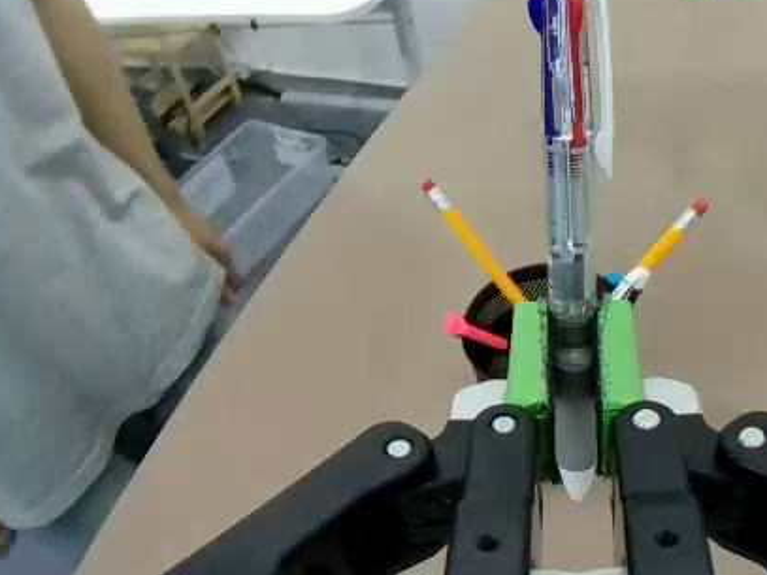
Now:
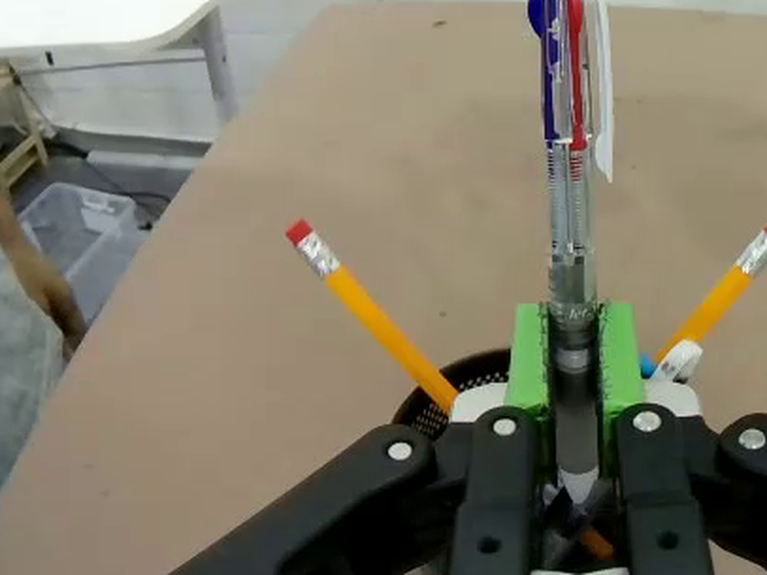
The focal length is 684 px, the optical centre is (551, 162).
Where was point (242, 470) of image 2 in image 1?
[396, 339]
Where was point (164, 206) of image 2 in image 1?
[354, 146]
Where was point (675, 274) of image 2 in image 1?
[726, 230]
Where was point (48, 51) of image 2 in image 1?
[250, 20]
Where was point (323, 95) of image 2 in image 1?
[485, 70]
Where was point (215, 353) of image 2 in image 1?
[388, 262]
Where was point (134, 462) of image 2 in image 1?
[323, 332]
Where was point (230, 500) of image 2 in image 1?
[386, 358]
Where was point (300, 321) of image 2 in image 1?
[450, 243]
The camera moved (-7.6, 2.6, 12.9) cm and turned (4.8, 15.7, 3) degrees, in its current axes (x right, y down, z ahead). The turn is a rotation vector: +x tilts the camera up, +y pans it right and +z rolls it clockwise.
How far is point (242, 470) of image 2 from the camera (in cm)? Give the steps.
Same point in image 1: (396, 339)
Lens distortion: too large to triangulate
Depth: about 26.4 cm
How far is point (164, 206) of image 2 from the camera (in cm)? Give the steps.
Same point in image 1: (354, 146)
Lens distortion: too large to triangulate
Depth: about 180.9 cm
